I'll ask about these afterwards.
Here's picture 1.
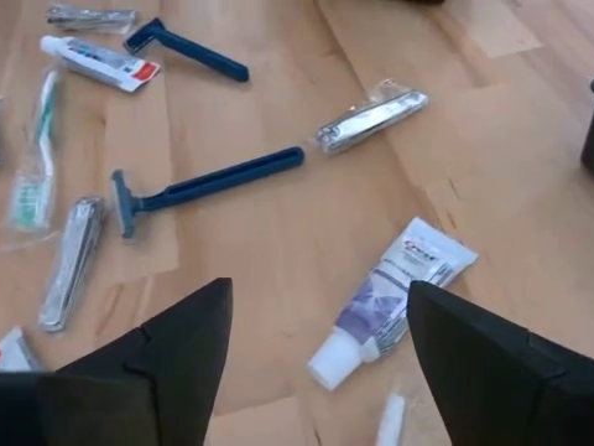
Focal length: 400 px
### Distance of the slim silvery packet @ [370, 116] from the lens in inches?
The camera is 9.8 inches from the slim silvery packet @ [370, 116].

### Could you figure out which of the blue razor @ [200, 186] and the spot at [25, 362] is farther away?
The blue razor @ [200, 186].

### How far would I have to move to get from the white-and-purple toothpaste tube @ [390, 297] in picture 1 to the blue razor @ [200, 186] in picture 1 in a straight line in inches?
Best guess: 5.0 inches.

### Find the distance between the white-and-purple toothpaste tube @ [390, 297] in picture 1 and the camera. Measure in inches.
Looks like 7.0 inches.

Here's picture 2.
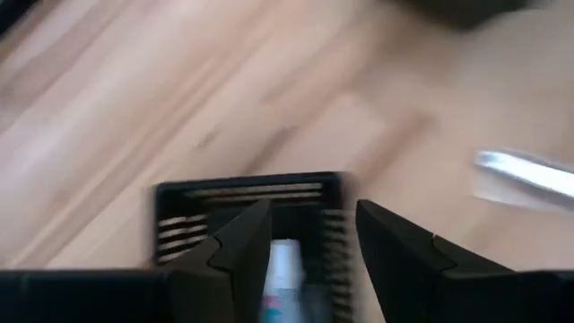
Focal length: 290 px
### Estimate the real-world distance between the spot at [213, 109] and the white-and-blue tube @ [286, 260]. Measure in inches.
4.8 inches or so.

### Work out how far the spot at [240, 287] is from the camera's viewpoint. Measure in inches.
The camera is 2.6 inches from the spot at [240, 287].

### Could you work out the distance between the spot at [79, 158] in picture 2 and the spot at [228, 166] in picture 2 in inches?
Just about 4.8 inches.

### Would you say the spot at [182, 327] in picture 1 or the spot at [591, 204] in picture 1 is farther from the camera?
That would be the spot at [591, 204] in picture 1.

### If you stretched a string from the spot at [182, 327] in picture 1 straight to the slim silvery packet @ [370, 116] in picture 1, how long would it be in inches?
It comes to 8.1 inches.

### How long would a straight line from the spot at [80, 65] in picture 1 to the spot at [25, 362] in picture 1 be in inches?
It comes to 9.0 inches.

